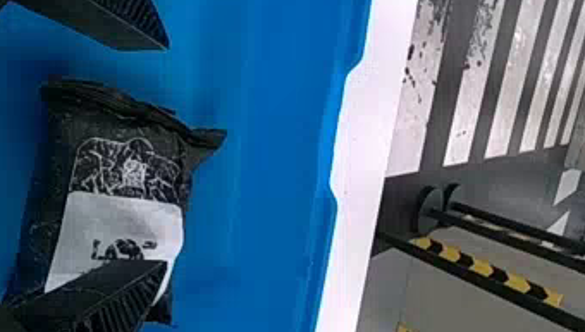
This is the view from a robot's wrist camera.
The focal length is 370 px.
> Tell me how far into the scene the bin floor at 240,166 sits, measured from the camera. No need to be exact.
26 cm
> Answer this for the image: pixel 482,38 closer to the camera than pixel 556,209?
yes
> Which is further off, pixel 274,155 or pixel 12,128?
pixel 274,155
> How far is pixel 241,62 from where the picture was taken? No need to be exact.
24 cm
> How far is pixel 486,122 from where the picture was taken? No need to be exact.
268 cm
